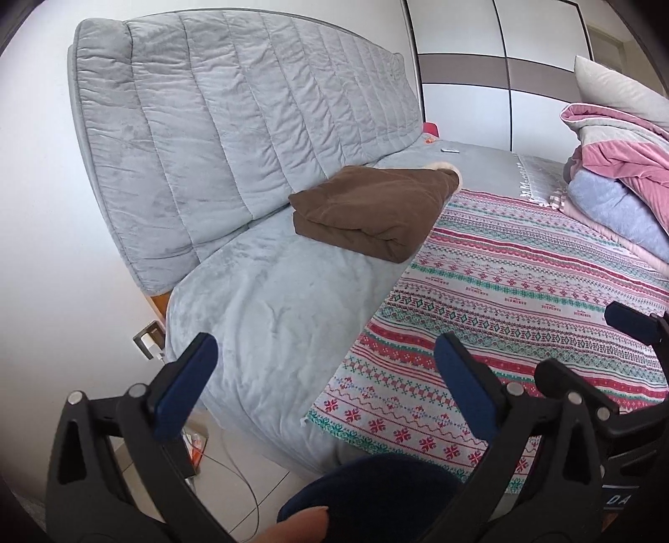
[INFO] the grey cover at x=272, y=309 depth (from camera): 16in
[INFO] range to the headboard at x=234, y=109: 19in
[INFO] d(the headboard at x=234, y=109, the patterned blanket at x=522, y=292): 27in
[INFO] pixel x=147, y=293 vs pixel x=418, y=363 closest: pixel x=418, y=363
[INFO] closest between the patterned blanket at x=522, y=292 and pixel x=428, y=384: pixel x=428, y=384
